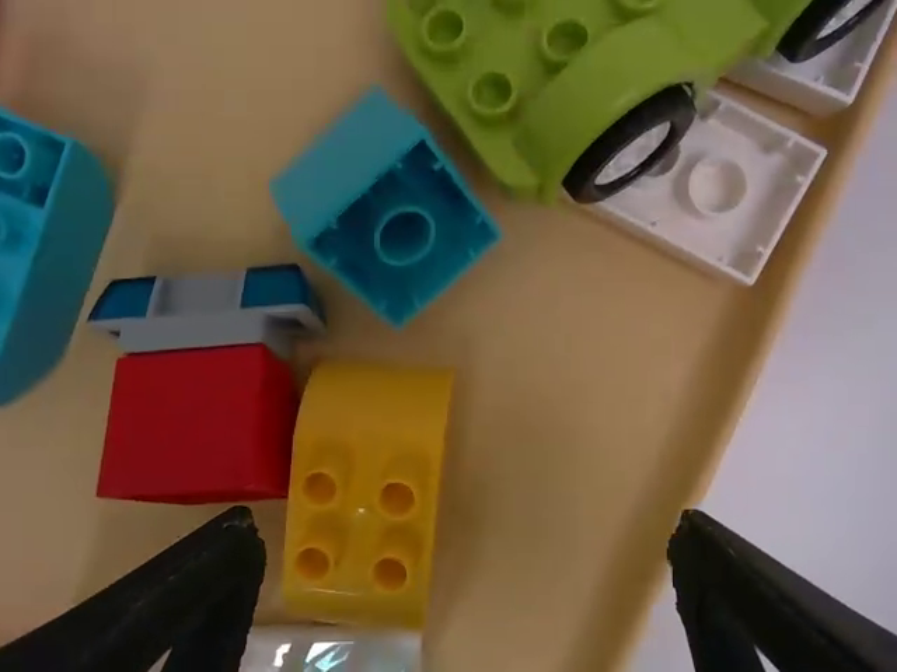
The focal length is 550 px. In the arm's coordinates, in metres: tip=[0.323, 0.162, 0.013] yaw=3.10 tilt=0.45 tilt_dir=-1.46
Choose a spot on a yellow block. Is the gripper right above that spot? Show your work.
Yellow block: at (367, 520)
Spot straight below the gripper: (474, 479)
Offset right in the image ≈ -0.022 m
Offset up in the image ≈ -0.004 m
Image right, in the arm's axes = (cos(yaw), sin(yaw)) = (cos(3.10), sin(3.10)) = (-0.999, 0.042)
Image up, in the arm's axes = (-sin(yaw), cos(yaw)) = (-0.042, -0.999)
Move = offset right × image right + offset up × image up = -0.022 × (-0.999, 0.042) + (-0.004) × (-0.042, -0.999) = (0.022, 0.003) m
Target = tip + move = (0.323, 0.162) + (0.022, 0.003) = (0.345, 0.165) m
Length of the move = √(0.022² + 0.003²) = 0.022 m
Lined up (within 0.02 m)? 0.022 ≥ 0.02, so no
